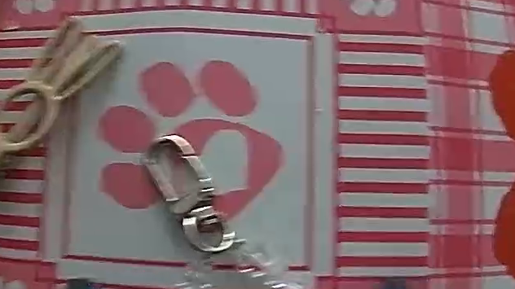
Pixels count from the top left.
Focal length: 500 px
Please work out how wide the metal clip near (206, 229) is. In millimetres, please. 13mm
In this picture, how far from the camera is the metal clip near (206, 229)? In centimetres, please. 12cm
